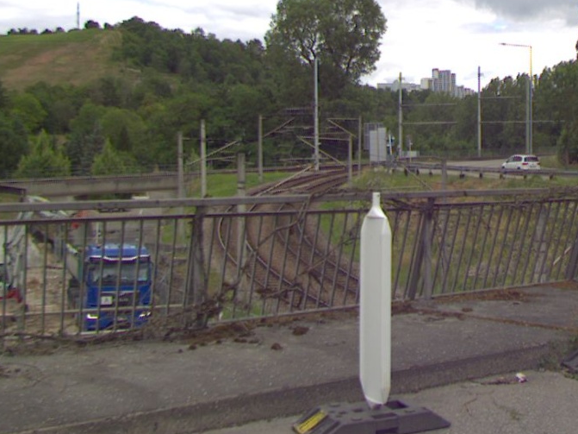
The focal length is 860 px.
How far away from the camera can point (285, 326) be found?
105 feet

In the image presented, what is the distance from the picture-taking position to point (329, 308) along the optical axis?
3584cm

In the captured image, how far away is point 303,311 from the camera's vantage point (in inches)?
1369

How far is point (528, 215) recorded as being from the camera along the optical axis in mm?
8228

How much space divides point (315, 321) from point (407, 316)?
14.4 feet

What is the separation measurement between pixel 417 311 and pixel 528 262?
28.0 metres

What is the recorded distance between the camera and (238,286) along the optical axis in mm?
6701

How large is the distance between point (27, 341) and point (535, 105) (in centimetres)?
4822

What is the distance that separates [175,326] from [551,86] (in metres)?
41.9

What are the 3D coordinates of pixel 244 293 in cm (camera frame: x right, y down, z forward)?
(-31, 58, 695)

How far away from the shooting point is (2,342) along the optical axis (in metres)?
37.1

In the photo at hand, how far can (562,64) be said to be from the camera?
68.4 m

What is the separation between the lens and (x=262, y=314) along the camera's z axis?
33.7 metres

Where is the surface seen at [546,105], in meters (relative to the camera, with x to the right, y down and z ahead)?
(22.12, -9.09, 70.46)

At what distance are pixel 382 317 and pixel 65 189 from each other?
166 ft

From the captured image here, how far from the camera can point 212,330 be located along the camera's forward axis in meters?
34.7

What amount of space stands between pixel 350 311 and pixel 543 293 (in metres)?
27.7

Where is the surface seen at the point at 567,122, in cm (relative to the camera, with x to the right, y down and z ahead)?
(2360, -764, 6937)
